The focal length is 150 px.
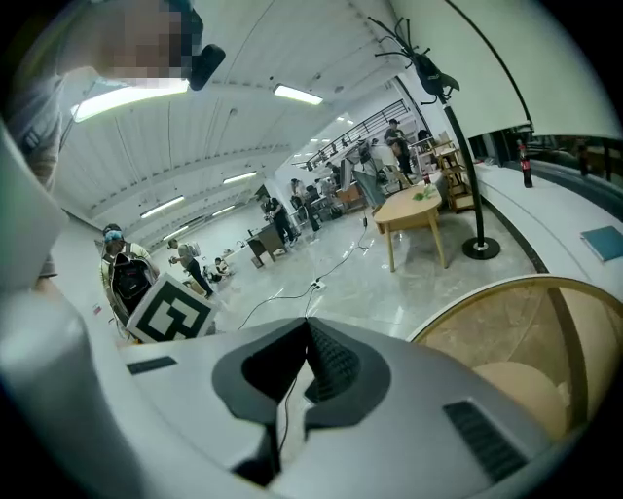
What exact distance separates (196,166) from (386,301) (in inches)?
159.71

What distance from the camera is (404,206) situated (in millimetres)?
965

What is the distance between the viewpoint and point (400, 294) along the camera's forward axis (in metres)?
0.86

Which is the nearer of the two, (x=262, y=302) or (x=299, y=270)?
(x=262, y=302)

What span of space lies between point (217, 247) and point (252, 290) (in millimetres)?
2973

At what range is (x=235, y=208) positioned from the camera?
459.1cm

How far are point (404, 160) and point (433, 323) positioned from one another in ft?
14.33

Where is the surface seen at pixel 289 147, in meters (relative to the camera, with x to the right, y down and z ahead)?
(-0.631, -3.131, 4.071)

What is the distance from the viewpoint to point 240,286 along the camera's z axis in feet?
9.43

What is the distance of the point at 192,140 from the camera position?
1.89 m

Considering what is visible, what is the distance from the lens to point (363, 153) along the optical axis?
1593 millimetres

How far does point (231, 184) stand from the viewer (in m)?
4.30

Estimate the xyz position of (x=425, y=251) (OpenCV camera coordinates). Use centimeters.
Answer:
(100.1, 3.6, 107.9)

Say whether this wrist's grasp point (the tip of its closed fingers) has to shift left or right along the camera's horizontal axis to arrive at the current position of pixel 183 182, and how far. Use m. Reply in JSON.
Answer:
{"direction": "left", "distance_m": 3.203}

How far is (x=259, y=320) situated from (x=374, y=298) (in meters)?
1.17

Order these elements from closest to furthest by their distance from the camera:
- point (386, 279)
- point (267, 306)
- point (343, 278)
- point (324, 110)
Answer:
point (386, 279) < point (343, 278) < point (267, 306) < point (324, 110)

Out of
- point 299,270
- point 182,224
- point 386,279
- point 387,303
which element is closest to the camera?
point 387,303

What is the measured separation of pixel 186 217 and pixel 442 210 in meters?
6.36

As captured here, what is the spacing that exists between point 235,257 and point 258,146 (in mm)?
3231

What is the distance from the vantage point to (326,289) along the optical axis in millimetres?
1352

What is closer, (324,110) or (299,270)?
(299,270)

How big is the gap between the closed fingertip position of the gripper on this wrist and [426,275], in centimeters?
113.2

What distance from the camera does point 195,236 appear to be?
411.2 centimetres

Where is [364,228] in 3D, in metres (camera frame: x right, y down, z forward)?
(0.923, -0.325, 2.386)

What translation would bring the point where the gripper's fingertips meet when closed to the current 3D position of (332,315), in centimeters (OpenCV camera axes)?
(17.3, 44.1, 91.0)

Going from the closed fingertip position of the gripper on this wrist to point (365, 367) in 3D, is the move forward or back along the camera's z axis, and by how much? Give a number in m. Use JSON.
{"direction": "back", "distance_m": 0.051}

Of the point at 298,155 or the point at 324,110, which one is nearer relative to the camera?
the point at 324,110
